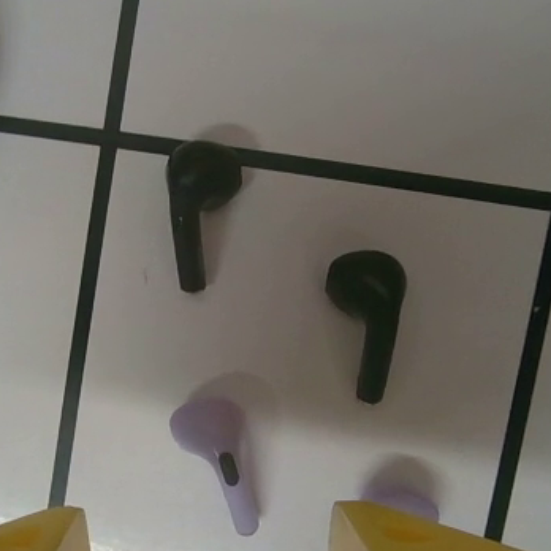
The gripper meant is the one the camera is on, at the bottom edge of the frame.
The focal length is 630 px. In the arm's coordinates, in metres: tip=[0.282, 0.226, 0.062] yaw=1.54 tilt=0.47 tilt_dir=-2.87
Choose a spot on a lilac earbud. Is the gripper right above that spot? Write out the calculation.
Lilac earbud: pixel (206, 426)
Spot straight below the gripper: (234, 466)
Error right in the picture ≈ -0.007 m
Error up in the picture ≈ 0.007 m
Picture right, in the arm's axes = (cos(yaw), sin(yaw)) = (cos(1.54), sin(1.54)) = (0.031, 1.000)
Picture up, in the arm's axes = (-sin(yaw), cos(yaw)) = (-1.000, 0.031)
Move = error right * picture right + error up * picture up = -0.007 * (0.031, 1.000) + 0.007 * (-1.000, 0.031) = (-0.007, -0.007) m
New position = tip + move = (0.282, 0.226) + (-0.007, -0.007) = (0.275, 0.219) m
Distance to move = sqrt((-0.007)^2 + (-0.007)^2) = 0.010 m
Lined up (within 0.02 m)? 0.010 < 0.02, so yes
